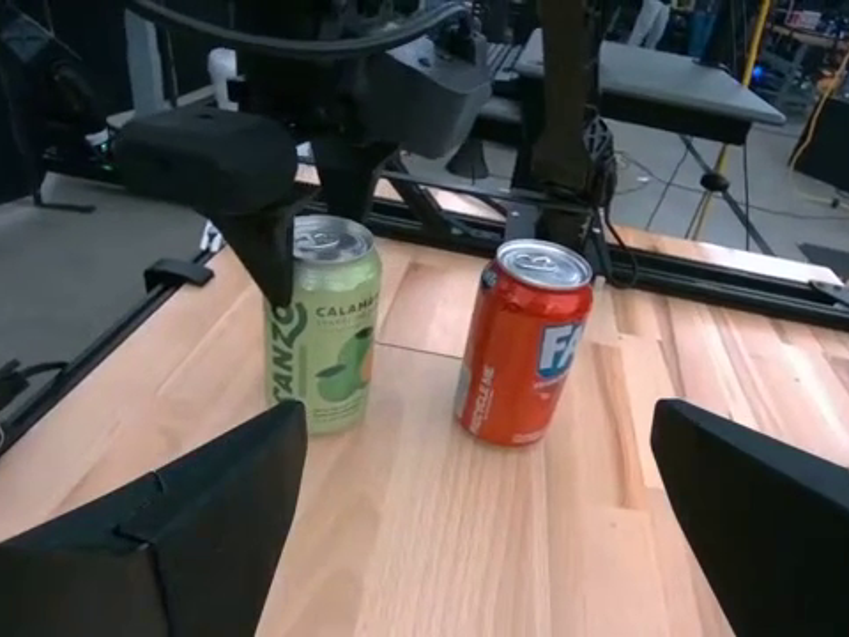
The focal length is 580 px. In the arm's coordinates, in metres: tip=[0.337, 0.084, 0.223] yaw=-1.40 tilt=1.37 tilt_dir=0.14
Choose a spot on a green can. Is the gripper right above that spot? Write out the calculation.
Green can: at (321, 337)
Spot straight below the gripper: below the image
Gap right in the image ≈ -0.057 m
Gap up in the image ≈ 0.169 m
Image right, in the arm's axes = (cos(yaw), sin(yaw)) = (cos(-1.40), sin(-1.40)) = (0.170, -0.985)
Image up, in the arm's axes = (-sin(yaw), cos(yaw)) = (0.985, 0.170)
Move = gap right · image right + gap up · image up = -0.057 · (0.170, -0.985) + 0.169 · (0.985, 0.170) = (0.157, 0.085) m
Target = tip + move = (0.337, 0.084) + (0.157, 0.085) = (0.494, 0.169) m
Length of the move = √(0.157² + 0.085²) = 0.179 m
Lined up (within 0.02 m)? 0.179 ≥ 0.02, so no
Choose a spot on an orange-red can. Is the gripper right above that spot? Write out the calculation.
Orange-red can: at (526, 345)
Spot straight below the gripper: below the image
Gap right in the image ≈ 0.054 m
Gap up in the image ≈ 0.178 m
Image right, in the arm's axes = (cos(yaw), sin(yaw)) = (cos(-1.40), sin(-1.40)) = (0.170, -0.985)
Image up, in the arm's axes = (-sin(yaw), cos(yaw)) = (0.985, 0.170)
Move = gap right · image right + gap up · image up = 0.054 · (0.170, -0.985) + 0.178 · (0.985, 0.170) = (0.185, -0.023) m
Target = tip + move = (0.337, 0.084) + (0.185, -0.023) = (0.522, 0.061) m
Length of the move = √(0.185² + (-0.023)²) = 0.186 m
Lined up (within 0.02 m)? 0.186 ≥ 0.02, so no
